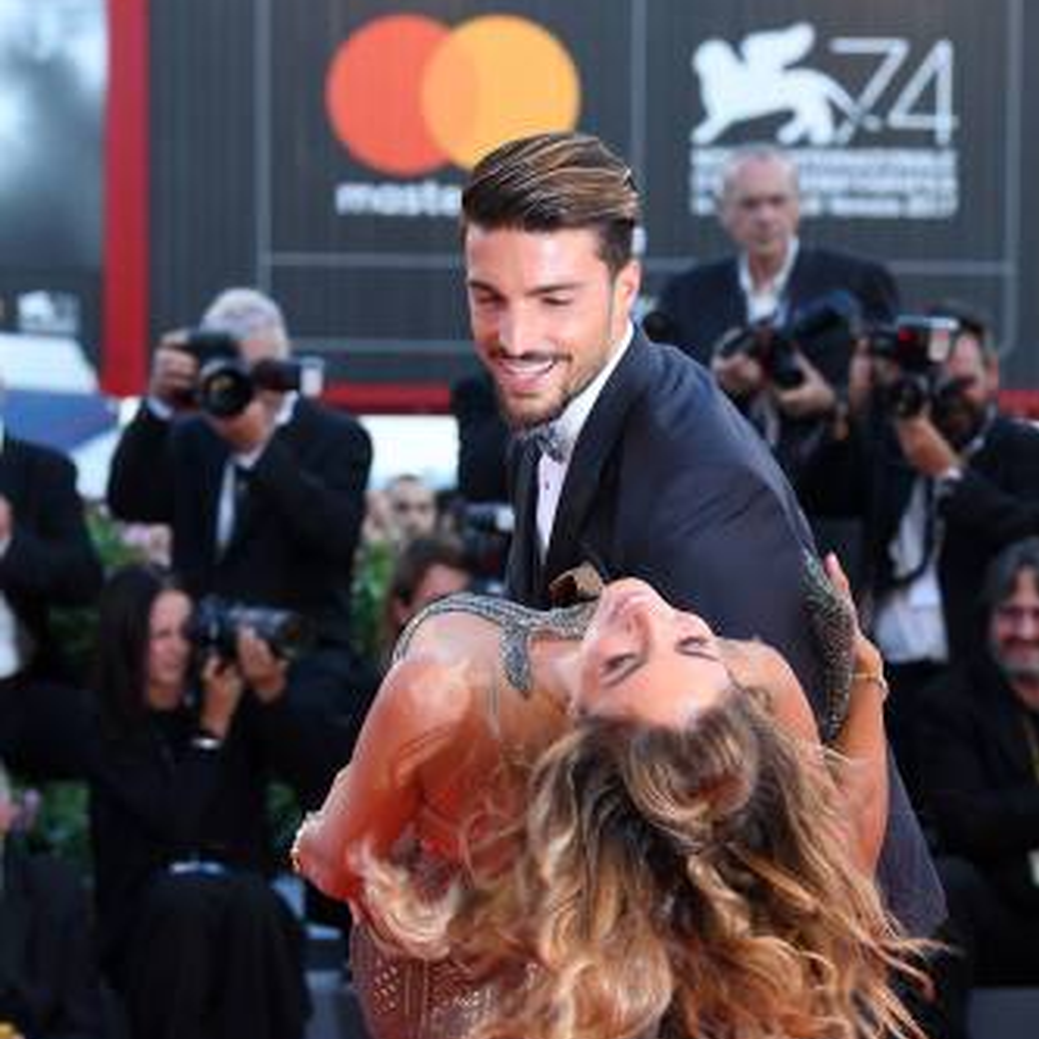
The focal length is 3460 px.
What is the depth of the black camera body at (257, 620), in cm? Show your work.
Edges: (191, 623), (302, 641)
Physical size ≈ 21.8 cm
Size in the image = √((302 - 191)² + (641 - 623)²) = 112 px
Depth = focal length · physical size / size in the image = 3460 · 21.8 / 112 = 673.5 cm
